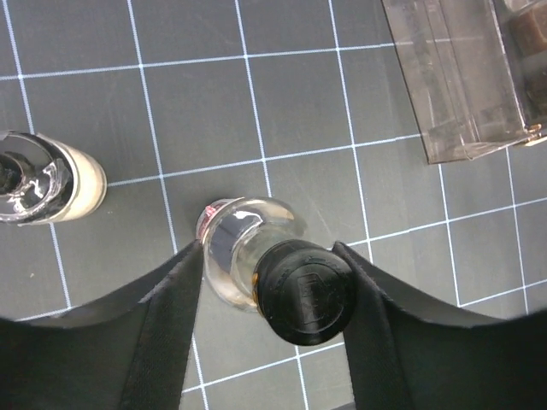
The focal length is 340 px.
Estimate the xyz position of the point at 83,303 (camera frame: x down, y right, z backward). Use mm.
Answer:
(91, -180, -313)

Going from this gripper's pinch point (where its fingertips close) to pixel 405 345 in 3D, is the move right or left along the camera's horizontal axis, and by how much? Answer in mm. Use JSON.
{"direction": "right", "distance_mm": 29}

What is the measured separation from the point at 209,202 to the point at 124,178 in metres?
0.084

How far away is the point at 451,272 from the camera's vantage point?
41.0 cm

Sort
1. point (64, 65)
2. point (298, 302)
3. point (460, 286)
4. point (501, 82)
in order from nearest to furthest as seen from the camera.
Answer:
point (298, 302)
point (64, 65)
point (501, 82)
point (460, 286)

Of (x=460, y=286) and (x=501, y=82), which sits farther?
(x=460, y=286)

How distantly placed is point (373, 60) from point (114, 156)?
0.297 m

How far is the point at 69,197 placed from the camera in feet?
0.750

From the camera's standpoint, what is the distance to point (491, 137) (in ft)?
1.288

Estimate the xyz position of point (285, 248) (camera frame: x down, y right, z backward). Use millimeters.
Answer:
(14, 4, -112)

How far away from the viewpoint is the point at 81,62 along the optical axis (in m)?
0.309

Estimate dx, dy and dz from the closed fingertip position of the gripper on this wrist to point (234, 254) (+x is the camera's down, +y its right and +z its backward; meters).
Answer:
(0.004, -0.015, -0.008)

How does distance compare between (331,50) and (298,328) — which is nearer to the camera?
(298,328)

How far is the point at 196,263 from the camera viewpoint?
12.6 cm

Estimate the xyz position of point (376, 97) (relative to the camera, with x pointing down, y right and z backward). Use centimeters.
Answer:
(-12.4, 11.7, -38.1)

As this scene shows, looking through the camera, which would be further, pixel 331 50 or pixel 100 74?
pixel 331 50

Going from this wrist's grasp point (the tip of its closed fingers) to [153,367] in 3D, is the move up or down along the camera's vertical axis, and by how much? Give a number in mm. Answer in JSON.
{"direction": "down", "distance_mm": 20}

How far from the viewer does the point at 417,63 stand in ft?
1.286

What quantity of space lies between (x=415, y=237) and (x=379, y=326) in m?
0.348

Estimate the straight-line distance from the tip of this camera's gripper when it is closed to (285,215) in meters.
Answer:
0.035

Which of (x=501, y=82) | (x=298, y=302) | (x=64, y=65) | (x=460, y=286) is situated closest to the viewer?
(x=298, y=302)

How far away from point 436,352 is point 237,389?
0.346 meters

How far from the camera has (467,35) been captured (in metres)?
0.395

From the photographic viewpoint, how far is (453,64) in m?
0.404

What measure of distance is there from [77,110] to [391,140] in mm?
328

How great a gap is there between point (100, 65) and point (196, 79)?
89 millimetres

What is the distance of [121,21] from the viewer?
0.317m
